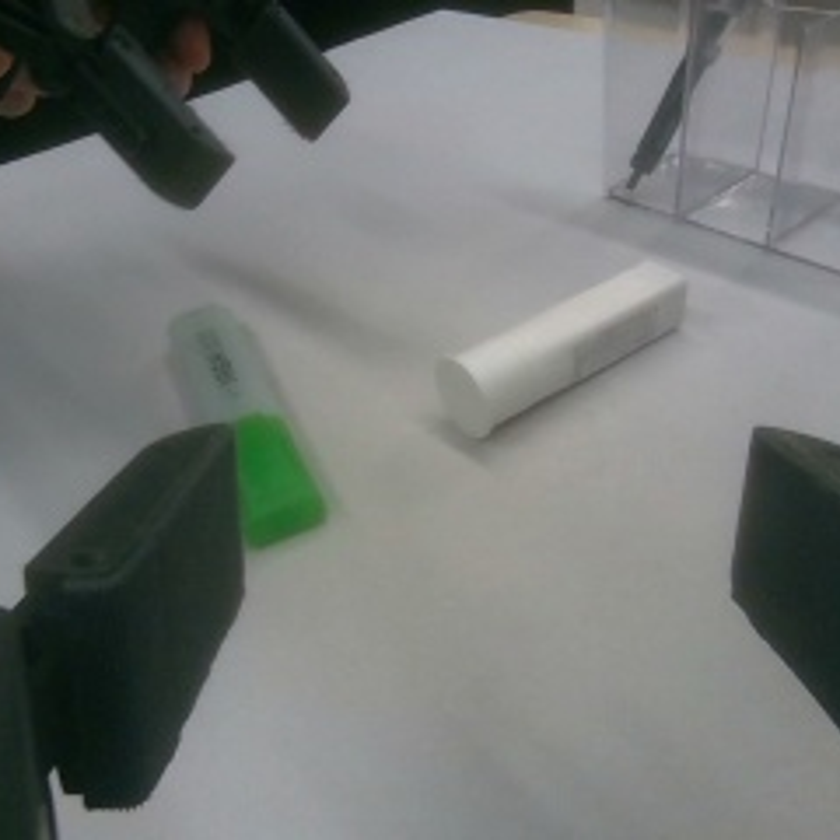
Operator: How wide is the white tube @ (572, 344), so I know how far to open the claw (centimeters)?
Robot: About 2.4cm
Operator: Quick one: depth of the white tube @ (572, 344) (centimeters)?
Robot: About 23.4cm
